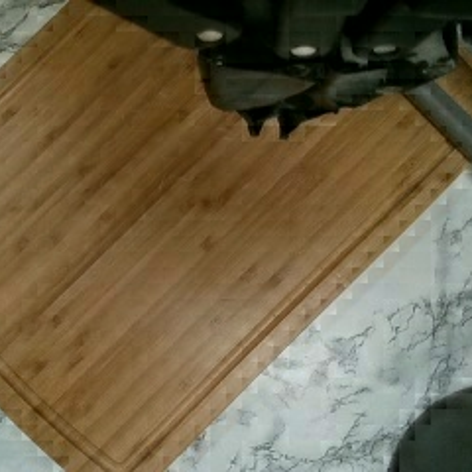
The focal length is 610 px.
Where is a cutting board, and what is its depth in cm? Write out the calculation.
Location: (132, 274)
Opposite edges: (10, 61), (290, 341)
Size in pixels = √((290 − 10)² + (341 − 61)²) = 396 px
Real size ≈ 29.8 cm
Depth = focal length × real size ÷ size in pixels = 610 × 29.8 ÷ 396 = 45.9 cm
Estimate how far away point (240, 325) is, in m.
0.418
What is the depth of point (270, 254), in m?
0.422
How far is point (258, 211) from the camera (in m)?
0.427
